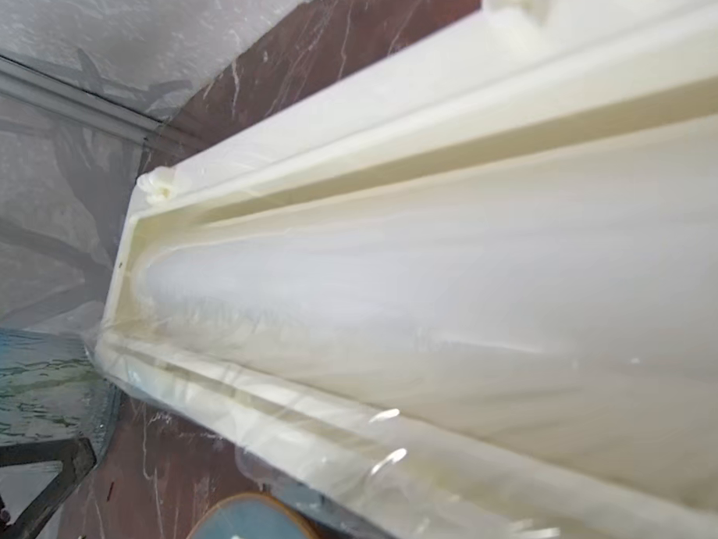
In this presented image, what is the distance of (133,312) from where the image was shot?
0.974ft

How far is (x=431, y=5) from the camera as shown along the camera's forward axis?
0.848 feet

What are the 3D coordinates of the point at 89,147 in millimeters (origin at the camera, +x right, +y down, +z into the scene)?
(-319, -137, 737)

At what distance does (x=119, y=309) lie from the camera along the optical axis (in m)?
0.296

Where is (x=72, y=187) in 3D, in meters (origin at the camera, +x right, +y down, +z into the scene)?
(-0.333, -0.090, 0.725)

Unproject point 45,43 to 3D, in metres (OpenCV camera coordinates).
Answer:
(-0.309, -0.213, 0.629)

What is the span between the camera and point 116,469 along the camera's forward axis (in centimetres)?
52.1

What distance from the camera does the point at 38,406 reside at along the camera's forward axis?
527 millimetres

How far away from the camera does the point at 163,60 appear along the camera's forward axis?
606 millimetres

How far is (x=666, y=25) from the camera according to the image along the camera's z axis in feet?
0.253

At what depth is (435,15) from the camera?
25.5cm

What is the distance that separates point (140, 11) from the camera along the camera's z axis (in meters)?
0.535
